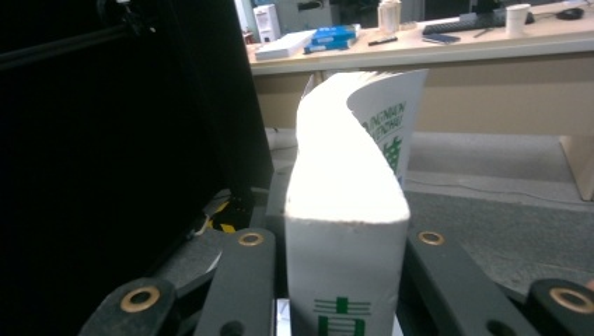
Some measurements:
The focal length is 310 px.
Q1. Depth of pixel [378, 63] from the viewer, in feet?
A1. about 5 ft

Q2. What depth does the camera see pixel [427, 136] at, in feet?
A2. about 7 ft

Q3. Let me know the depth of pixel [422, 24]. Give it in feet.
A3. about 5 ft

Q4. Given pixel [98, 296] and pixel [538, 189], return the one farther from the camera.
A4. pixel [538, 189]

